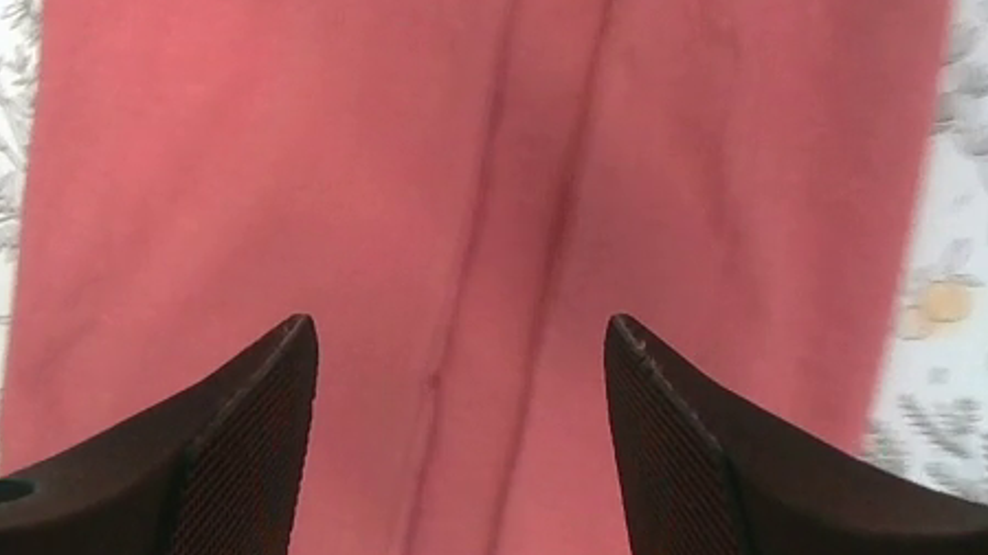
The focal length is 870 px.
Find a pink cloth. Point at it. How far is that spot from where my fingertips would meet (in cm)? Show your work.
Where the fingertips would meet: at (458, 335), depth ≈ 14.9 cm
Pink cloth: at (462, 49), depth ≈ 24.7 cm
Forward = object depth - fingertip depth = 24.7 - 14.9 = 9.8 cm
Right of the fingertips ≈ 0.0 cm
Down from the fingertips ≈ -6.9 cm
Straight-line distance = sqrt(forward^2 + right^2 + down^2) = sqrt(9.8^2 + 0.0^2 + (-6.9)^2) = 12.0 cm
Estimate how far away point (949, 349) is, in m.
0.24
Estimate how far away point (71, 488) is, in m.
0.08
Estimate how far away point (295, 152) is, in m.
0.26
